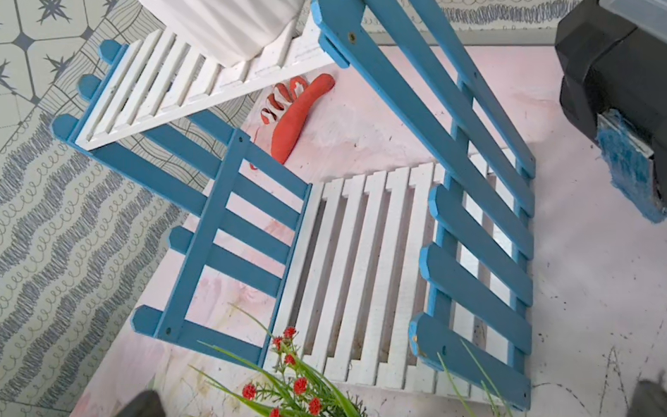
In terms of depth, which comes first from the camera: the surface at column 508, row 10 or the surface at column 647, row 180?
the surface at column 647, row 180
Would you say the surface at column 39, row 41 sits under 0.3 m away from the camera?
no
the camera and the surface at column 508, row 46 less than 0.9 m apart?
yes
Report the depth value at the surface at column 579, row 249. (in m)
0.383 m
